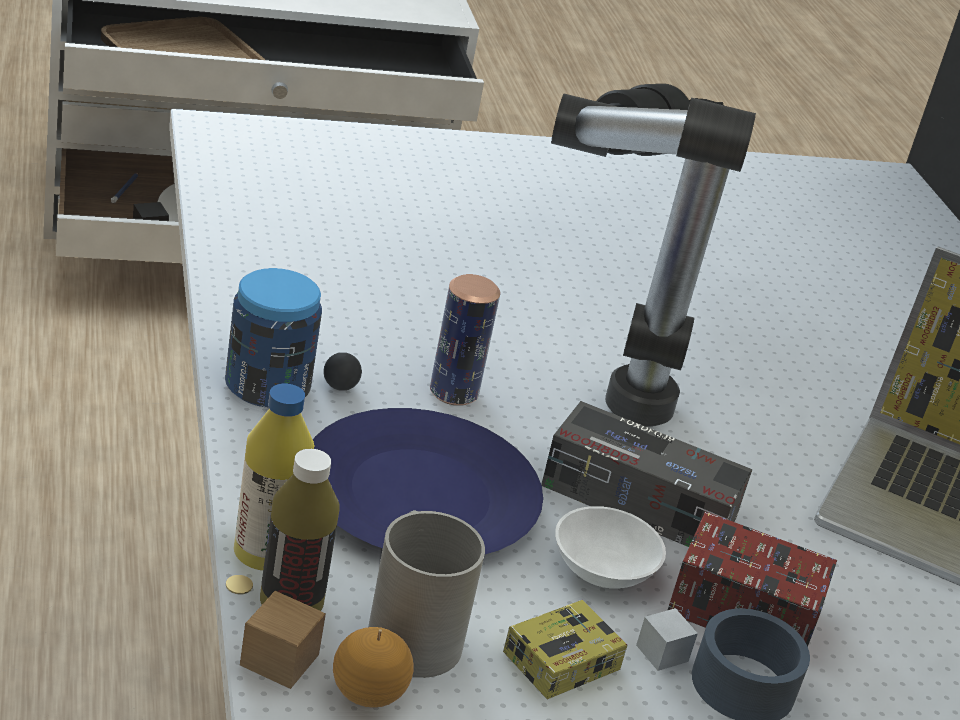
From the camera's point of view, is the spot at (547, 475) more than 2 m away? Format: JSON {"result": false}
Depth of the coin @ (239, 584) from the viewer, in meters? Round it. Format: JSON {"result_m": 1.4}
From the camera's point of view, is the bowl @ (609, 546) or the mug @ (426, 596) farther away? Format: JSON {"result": "bowl"}
